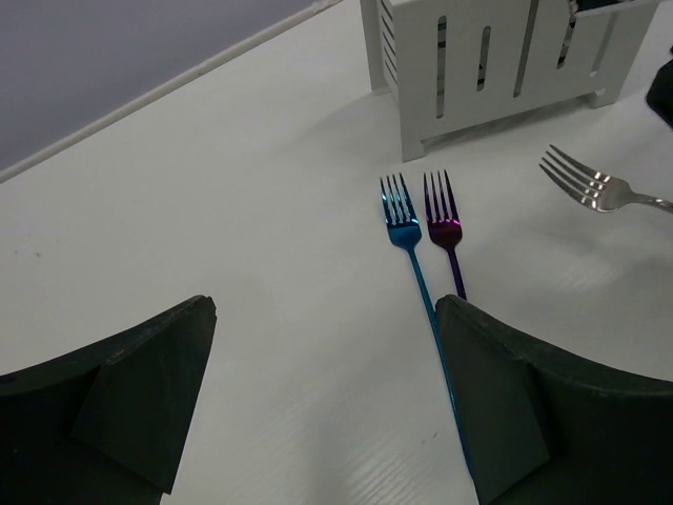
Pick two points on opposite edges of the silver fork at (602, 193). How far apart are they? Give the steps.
True span ≈ 2.3 cm
Edge pixels: (595, 210), (611, 176)
Span in the image = √((611 - 595)² + (210 - 176)²) = 38 px
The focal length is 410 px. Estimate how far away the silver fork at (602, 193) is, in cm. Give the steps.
Distance from the camera = focal length × true span / span in the image = 410 × 2.3 / 38 = 24.8 cm
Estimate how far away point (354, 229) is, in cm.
32.1
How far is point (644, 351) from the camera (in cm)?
23.5
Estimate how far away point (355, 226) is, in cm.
32.2
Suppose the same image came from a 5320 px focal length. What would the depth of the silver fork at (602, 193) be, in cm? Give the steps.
Distance from the camera = focal length × true span / span in the image = 5320 × 2.3 / 38 = 322.0 cm
